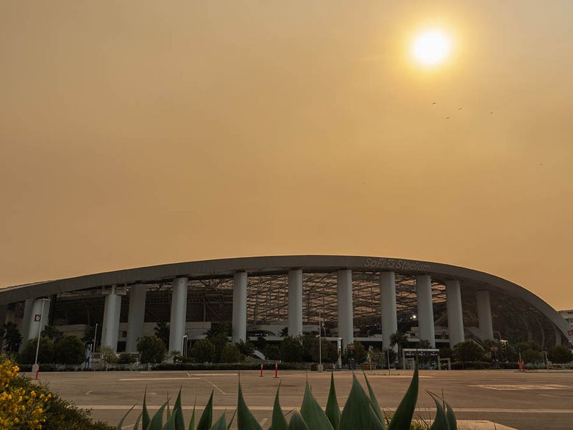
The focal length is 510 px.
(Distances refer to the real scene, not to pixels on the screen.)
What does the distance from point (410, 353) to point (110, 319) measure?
151ft

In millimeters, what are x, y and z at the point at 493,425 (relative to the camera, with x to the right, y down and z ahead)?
(4264, 4352, 10223)

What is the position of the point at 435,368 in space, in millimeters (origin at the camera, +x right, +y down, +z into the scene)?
(21602, 22304, 72354)

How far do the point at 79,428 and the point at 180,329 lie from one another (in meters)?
74.0

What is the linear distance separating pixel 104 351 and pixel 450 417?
73.5 m

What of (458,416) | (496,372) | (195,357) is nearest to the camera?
(458,416)

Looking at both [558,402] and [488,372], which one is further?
[488,372]

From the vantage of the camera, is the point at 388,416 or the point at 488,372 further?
the point at 488,372

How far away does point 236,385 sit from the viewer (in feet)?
92.5

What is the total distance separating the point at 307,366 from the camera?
5900 centimetres

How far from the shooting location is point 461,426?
9388 mm

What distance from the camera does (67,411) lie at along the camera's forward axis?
8993mm

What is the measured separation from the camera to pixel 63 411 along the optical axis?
8.93m

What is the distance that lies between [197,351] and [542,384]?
156 feet

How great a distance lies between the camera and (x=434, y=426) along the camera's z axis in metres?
1.71

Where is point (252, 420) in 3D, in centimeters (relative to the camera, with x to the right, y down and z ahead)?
(-11, 68, 168)

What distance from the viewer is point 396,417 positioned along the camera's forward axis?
1.67m

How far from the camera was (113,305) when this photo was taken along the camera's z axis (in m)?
81.2

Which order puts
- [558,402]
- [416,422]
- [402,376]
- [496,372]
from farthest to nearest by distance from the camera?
[496,372], [402,376], [558,402], [416,422]

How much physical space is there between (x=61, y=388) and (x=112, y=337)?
179ft

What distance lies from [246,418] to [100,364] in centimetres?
7350

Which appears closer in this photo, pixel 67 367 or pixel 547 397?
pixel 547 397

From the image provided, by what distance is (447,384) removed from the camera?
99.4ft
